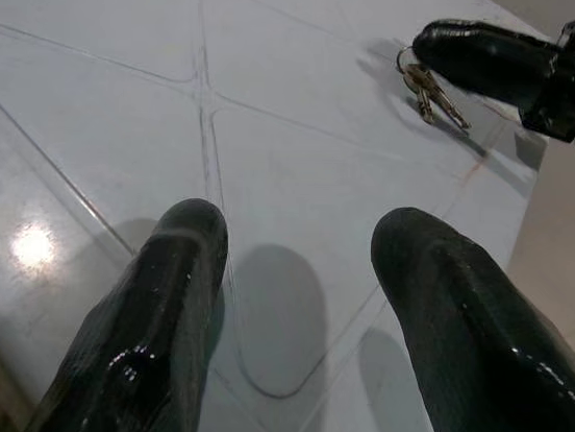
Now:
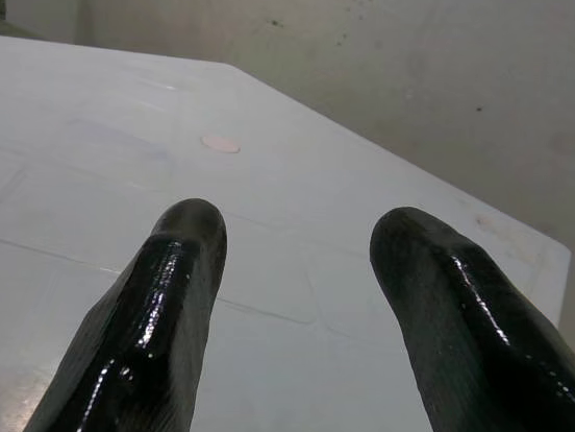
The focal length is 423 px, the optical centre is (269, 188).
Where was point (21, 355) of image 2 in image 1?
[23, 11]
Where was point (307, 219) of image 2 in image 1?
out of view
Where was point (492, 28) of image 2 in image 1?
out of view
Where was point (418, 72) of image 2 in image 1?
out of view
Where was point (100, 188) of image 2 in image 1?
out of view
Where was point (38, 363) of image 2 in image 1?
[45, 21]
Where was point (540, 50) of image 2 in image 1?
out of view
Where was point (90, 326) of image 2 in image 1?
on the gripper
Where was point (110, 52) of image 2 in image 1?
out of view
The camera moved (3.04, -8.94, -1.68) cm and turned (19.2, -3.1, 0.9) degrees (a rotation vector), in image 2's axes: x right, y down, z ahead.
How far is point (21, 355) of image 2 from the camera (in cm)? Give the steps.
Match in image 1: (23, 11)
Lens distortion: small
With the camera's turn undone = (23, 11) rotated by (-19.2, 3.1, -0.9) degrees = (68, 168)
Shift in y = 168 - 355 = -187 px
Pixels from centre = 168 - 188 = -20 px
Depth = (focal length * move down - pixels from centre * move ahead) / shift = (423 * (-8.94) - (-20) * (-1.68)) / (-187) = (-3781.62 - 33.6) / (-187) = -3815.22 / (-187) = 20.4 cm
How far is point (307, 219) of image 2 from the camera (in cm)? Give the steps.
Match in image 1: out of view, so can't triangulate
Estimated depth ≈ 42.5 cm
